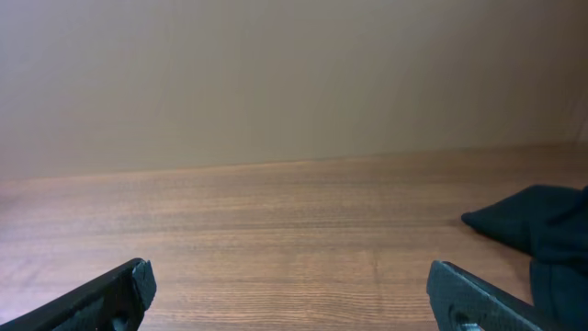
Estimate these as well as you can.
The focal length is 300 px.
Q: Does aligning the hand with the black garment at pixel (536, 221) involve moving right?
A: yep
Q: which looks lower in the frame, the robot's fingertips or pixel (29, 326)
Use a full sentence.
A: Pixel (29, 326) is lower in the frame.
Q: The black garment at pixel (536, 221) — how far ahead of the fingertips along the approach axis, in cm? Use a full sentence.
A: Moving straight along its axis, the tool tip reaches the level of the black garment at pixel (536, 221) after 22.5 cm.
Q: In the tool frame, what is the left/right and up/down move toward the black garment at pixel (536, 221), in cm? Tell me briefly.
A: You'd move 29.3 cm to the right and 13.8 cm down.
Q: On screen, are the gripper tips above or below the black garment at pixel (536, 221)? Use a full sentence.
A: The gripper tips appear below the black garment at pixel (536, 221) in the photo.
